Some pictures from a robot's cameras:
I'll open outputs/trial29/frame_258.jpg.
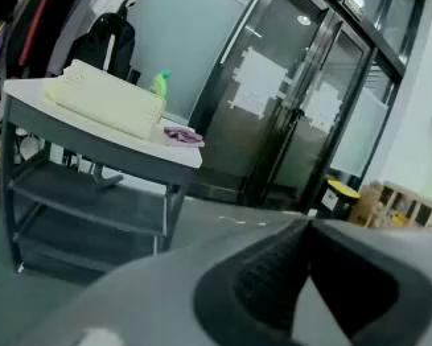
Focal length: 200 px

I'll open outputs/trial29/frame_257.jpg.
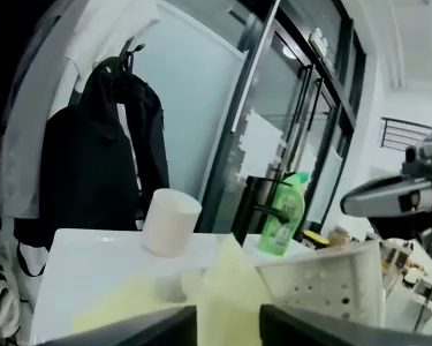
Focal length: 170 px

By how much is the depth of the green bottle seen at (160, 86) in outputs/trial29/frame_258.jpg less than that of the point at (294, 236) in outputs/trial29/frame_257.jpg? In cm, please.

135

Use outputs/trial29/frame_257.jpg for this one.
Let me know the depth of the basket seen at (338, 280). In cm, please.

8

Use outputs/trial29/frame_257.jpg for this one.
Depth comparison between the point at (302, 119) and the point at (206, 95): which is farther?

point at (302, 119)

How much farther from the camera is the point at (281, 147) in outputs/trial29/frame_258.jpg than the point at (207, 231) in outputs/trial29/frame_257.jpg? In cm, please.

78

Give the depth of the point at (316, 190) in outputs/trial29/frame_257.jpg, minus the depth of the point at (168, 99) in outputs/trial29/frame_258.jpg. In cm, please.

51

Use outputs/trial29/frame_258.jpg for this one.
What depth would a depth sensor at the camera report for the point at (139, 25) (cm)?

145

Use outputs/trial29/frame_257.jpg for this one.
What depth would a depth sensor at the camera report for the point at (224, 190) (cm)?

140

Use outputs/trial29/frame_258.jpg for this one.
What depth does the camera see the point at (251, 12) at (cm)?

141

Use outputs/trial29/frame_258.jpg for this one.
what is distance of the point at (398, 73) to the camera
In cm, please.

192

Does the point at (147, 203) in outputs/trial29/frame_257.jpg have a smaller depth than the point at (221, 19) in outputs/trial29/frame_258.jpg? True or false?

true

